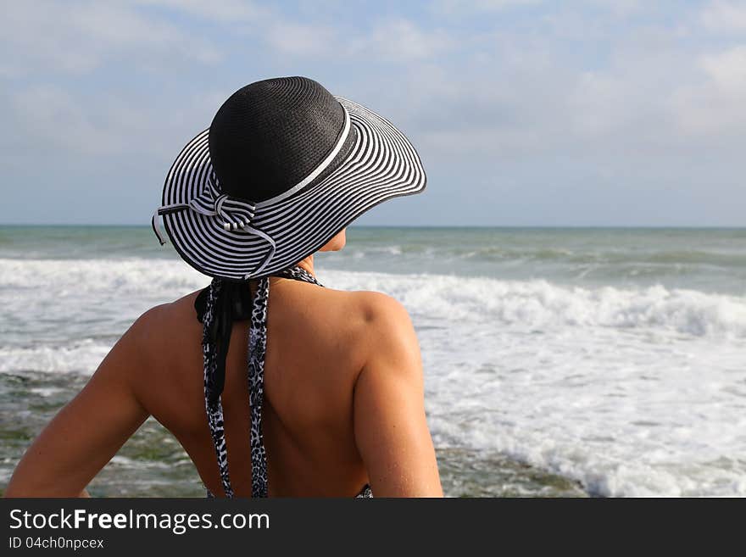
What's the range from the camera to the woman (m)? Answer in JSON.

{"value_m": 1.43}

Range to the striped sun hat (m)? Answer in JSON.

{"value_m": 1.46}

How much distance separates the camera from the point at (184, 414) (m)? Answer in JSON.

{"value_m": 1.56}

what depth is the ribbon knot seen at (223, 215) at
[m] Answer in JSON.

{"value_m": 1.49}

What's the depth of the point at (357, 155) in this frame (m)? Answer in JSON.

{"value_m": 1.51}

